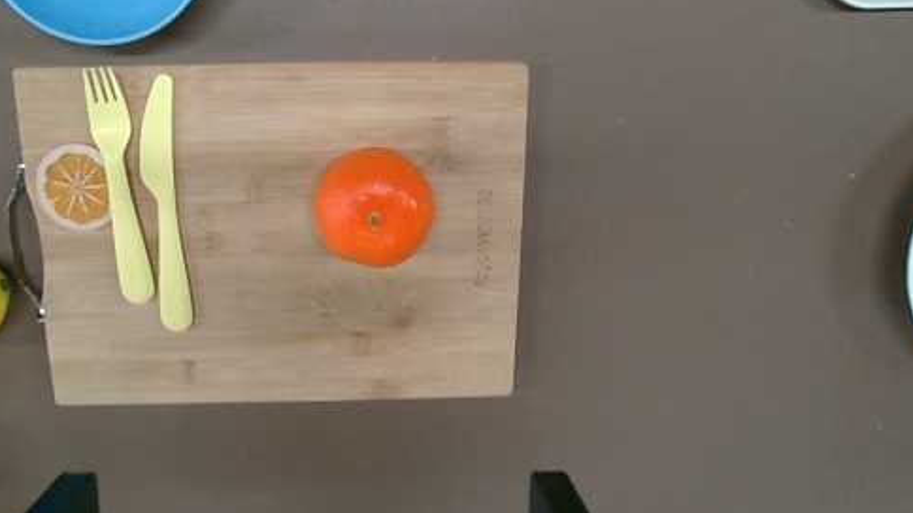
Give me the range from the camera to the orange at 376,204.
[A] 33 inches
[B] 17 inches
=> [B]
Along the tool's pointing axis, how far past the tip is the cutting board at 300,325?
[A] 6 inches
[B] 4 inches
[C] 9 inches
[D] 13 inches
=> [D]
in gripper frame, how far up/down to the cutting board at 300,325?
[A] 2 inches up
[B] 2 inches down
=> [B]
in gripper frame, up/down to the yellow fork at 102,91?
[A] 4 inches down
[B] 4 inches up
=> [B]
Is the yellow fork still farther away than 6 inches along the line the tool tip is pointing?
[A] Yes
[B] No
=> [A]
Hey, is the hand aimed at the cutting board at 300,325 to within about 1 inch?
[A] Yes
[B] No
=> [B]
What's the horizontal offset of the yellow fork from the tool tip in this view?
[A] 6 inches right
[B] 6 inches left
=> [B]
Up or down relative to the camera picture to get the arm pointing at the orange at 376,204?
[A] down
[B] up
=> [B]
